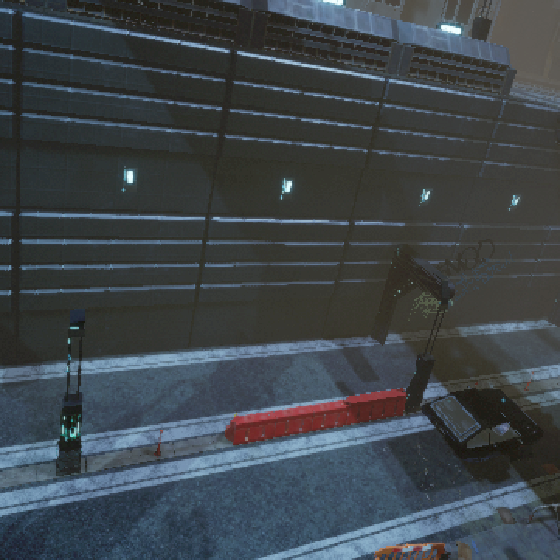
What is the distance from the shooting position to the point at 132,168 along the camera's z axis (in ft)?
54.5

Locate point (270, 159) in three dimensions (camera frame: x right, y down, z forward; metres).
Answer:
(-0.31, -4.48, 17.77)

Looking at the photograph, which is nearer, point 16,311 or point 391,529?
point 391,529

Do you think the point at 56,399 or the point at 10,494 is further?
the point at 56,399

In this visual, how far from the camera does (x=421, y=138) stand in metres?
19.4

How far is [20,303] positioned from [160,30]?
399 inches

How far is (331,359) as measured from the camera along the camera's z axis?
22.3 m

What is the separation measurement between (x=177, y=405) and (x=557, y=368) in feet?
59.9

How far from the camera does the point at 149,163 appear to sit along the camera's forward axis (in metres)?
16.7

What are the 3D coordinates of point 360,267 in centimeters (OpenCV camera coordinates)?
(362, -65, 2188)

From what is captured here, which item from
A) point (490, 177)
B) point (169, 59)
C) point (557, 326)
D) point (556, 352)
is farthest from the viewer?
point (557, 326)

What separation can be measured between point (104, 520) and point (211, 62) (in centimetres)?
1340

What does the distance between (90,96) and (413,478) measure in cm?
1602

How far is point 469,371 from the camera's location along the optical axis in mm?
23144

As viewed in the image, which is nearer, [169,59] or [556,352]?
[169,59]

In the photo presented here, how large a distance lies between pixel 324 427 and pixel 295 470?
212 centimetres

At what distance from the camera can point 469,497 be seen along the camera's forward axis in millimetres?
17236

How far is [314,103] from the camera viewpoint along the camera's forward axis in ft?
56.2

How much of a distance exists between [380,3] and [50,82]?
2335cm

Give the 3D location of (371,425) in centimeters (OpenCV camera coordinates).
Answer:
(348, 523, 1933)

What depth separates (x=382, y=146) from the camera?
1899cm

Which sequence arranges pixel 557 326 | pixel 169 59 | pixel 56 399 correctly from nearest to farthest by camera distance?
pixel 169 59, pixel 56 399, pixel 557 326

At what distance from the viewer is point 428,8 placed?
3199cm
